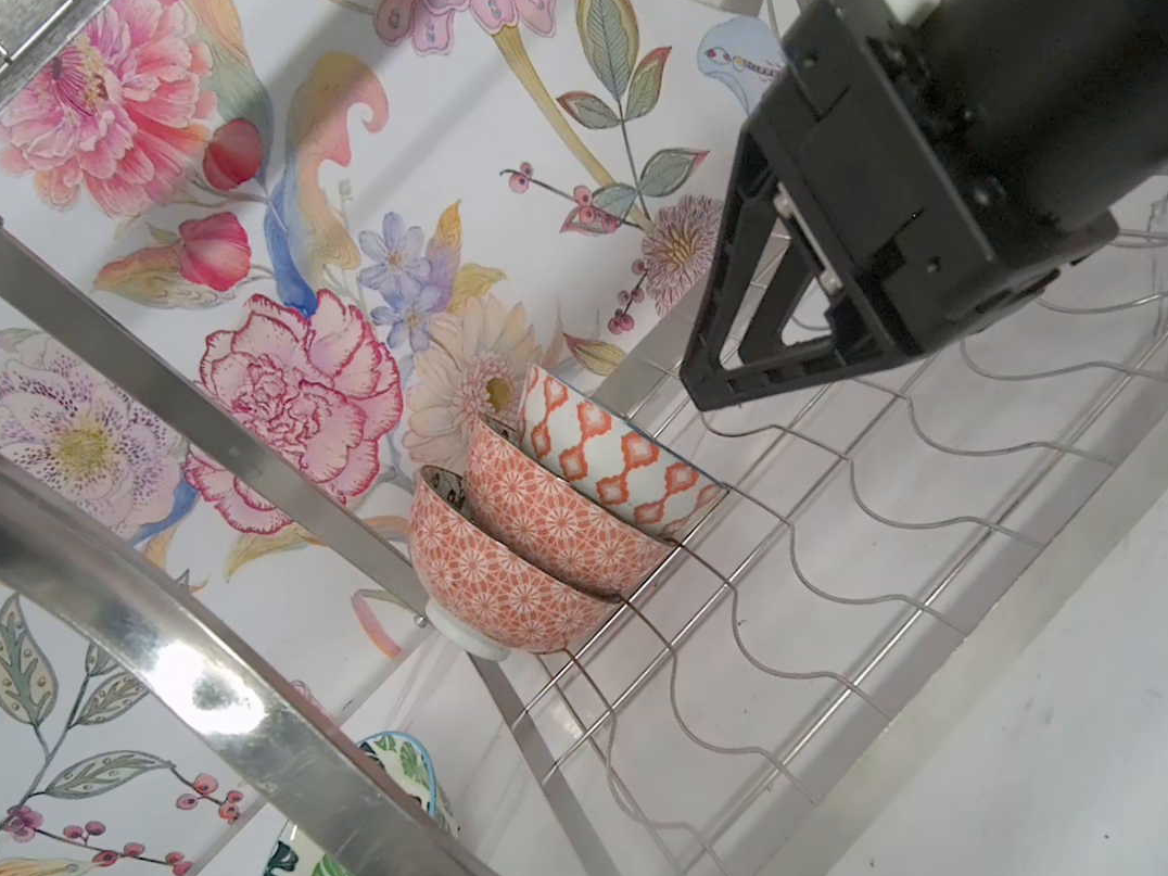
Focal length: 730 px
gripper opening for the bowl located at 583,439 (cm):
3.5
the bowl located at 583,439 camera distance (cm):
31.9
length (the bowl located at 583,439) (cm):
9.6
